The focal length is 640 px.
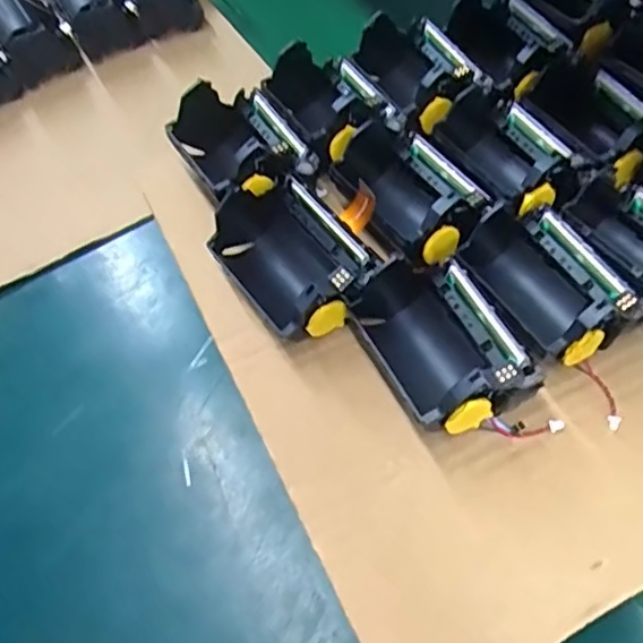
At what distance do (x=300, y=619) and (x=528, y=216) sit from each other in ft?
0.686

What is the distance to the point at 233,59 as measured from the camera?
46.1 centimetres

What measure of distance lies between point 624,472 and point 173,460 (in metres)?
0.209

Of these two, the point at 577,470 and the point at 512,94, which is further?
the point at 512,94

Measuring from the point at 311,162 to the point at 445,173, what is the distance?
2.59 inches

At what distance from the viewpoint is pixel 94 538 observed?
31.2 centimetres

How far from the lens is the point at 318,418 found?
273 mm

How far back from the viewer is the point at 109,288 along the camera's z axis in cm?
37.5

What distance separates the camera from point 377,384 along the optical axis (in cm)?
27.8

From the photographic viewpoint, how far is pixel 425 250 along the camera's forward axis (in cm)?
28.6

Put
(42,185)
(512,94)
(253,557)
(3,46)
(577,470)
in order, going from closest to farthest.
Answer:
(577,470) < (253,557) < (512,94) < (3,46) < (42,185)

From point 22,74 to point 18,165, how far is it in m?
0.061

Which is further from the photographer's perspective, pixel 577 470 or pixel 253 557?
pixel 253 557

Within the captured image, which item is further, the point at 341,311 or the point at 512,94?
the point at 512,94

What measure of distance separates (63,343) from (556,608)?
0.281m

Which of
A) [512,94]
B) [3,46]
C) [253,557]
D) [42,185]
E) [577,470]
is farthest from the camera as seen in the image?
[42,185]

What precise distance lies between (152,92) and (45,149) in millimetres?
90

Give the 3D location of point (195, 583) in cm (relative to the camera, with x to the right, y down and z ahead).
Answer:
(-5.8, 12.1, 29.7)

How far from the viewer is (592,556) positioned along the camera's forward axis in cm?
24.6

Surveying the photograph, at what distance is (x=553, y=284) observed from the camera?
0.292 m

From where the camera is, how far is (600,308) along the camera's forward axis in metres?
0.245

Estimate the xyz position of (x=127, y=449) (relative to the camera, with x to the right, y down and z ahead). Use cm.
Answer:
(-10.1, 6.7, 33.5)

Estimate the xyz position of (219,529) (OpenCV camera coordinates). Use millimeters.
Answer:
(-49, 99, 307)
